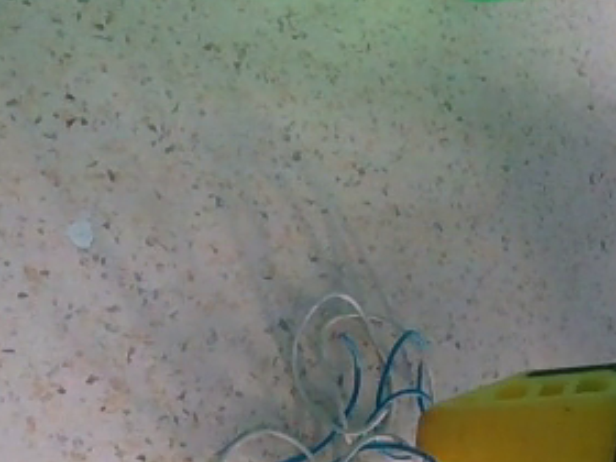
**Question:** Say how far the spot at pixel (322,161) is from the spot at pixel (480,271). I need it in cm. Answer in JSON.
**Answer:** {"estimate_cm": 8.6}

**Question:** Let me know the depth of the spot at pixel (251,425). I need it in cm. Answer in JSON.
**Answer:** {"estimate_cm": 26.6}

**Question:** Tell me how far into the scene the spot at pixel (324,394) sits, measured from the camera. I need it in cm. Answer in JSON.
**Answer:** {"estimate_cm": 28.5}

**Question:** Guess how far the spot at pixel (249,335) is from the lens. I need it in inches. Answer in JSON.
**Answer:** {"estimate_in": 10.7}

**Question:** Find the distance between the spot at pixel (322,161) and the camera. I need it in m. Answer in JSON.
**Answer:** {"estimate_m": 0.301}

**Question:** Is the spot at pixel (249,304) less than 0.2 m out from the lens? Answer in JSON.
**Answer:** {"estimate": false}

